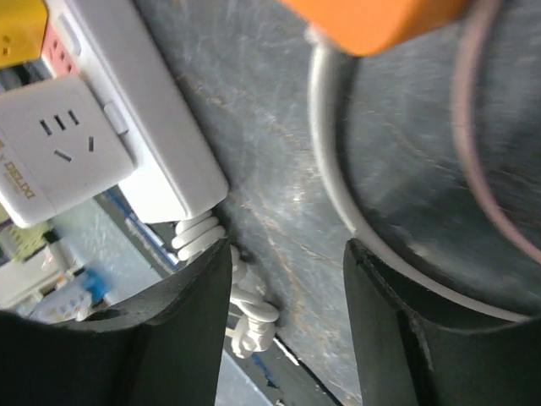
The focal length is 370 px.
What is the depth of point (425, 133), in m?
0.111
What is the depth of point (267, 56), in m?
0.137
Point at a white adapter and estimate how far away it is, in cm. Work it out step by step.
Pixel: (35, 137)
Endpoints: (10, 91), (73, 205)
Size in pixels = √((73 − 10)² + (205 − 91)²) = 130 px
Physical size ≈ 5.6 cm
Depth = focal length × physical size / size in pixels = 370 × 5.6 / 130 = 15.9 cm
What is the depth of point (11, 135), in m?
0.158
